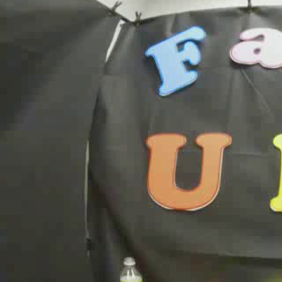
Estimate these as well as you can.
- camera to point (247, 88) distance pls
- about 1023 mm
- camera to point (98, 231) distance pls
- about 1096 mm
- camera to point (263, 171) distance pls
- about 877 mm
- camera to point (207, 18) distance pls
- about 1242 mm
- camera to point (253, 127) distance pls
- about 957 mm
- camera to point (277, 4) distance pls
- about 1127 mm
